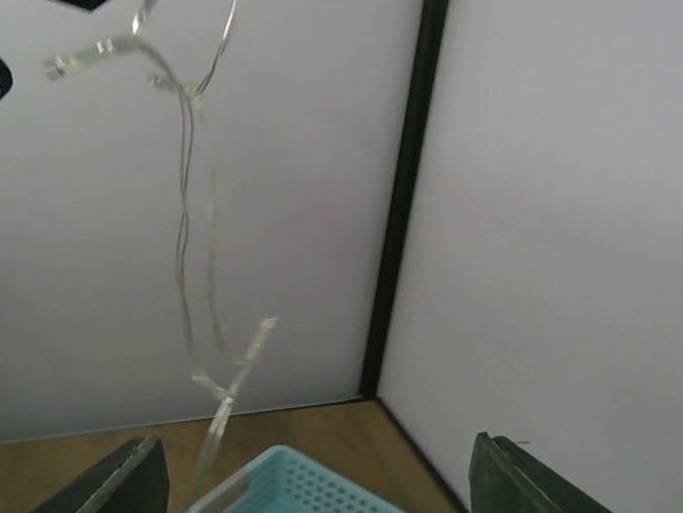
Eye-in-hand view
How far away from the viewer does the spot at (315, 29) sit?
73.7 centimetres
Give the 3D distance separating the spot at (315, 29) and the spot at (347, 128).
14.8 centimetres
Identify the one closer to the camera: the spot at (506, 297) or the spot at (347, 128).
The spot at (506, 297)
